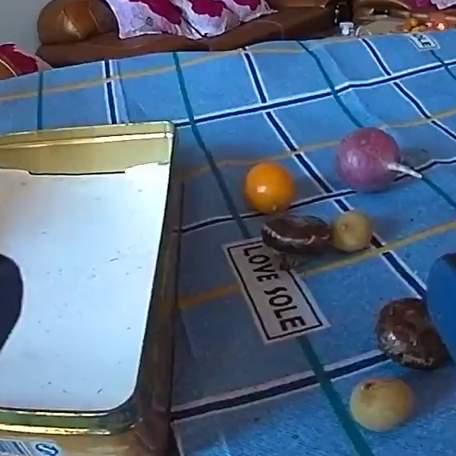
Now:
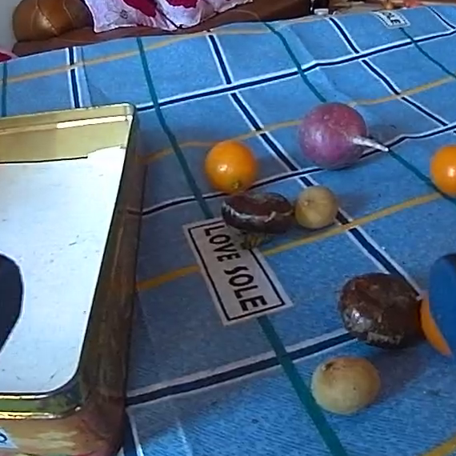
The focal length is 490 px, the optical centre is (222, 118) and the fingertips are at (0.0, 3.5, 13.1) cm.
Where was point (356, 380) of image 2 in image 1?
[393, 399]
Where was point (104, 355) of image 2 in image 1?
[156, 373]
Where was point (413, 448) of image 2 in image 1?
out of view
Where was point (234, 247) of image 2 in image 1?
[272, 268]
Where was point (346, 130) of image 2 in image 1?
[381, 155]
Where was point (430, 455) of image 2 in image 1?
out of view
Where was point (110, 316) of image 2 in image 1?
[159, 335]
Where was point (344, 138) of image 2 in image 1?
[379, 163]
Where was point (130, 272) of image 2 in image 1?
[172, 290]
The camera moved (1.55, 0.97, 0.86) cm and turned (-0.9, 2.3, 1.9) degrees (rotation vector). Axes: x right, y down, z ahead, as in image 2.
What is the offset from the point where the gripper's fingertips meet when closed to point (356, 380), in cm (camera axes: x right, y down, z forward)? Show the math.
Match in image 1: (393, 399)
Lens distortion: too large to triangulate
Depth ≈ 16.5 cm
Right of the camera ≈ 5.2 cm
Down from the camera ≈ 10.1 cm
Offset = (right, down, depth) − fingertips = (5.2, 10.1, 16.5) − (0.0, 3.5, 13.1) = (5.2, 6.6, 3.4) cm
If I closed now, would that point be between the fingertips? no
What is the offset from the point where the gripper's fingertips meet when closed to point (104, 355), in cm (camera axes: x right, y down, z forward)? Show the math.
Match in image 1: (156, 373)
Lens distortion: too large to triangulate
Depth ≈ 17.3 cm
Right of the camera ≈ -4.7 cm
Down from the camera ≈ 9.3 cm
Offset = (right, down, depth) − fingertips = (-4.7, 9.3, 17.3) − (0.0, 3.5, 13.1) = (-4.7, 5.8, 4.2) cm
If I closed now, would that point be between the fingertips? no
